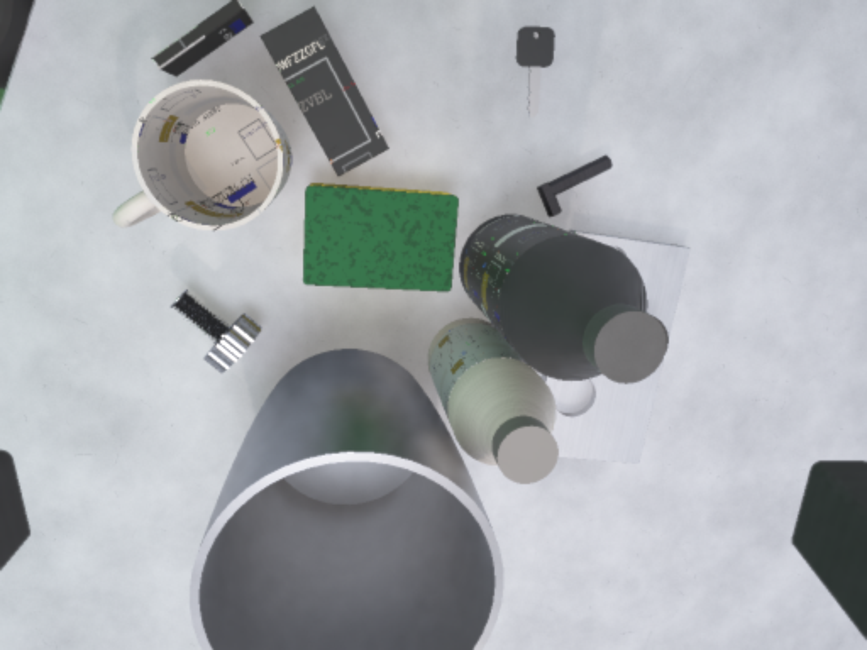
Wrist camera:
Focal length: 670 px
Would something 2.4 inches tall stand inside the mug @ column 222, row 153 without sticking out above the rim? Yep
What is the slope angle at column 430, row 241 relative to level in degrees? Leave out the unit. 0
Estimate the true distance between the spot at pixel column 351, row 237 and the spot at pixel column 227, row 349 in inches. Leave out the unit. 4.0
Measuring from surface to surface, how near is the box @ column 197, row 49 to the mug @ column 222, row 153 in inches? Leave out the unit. 0.9
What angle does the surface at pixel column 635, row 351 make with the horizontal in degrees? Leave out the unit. 0
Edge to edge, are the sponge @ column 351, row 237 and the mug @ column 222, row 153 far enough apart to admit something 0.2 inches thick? Yep
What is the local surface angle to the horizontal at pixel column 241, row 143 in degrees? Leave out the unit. 0
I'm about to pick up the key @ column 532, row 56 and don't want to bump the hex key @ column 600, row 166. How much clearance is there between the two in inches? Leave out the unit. 1.6
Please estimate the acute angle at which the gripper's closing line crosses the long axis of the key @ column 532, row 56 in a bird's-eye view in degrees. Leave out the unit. 90
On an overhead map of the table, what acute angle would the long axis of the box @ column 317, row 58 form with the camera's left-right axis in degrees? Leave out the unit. 62
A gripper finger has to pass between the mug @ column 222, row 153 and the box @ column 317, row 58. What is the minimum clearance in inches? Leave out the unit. 0.6
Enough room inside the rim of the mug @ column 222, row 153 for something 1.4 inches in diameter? Yep
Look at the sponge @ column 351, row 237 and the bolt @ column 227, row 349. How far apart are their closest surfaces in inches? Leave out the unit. 1.7
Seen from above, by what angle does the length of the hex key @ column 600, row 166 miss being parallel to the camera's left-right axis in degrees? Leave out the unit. 25
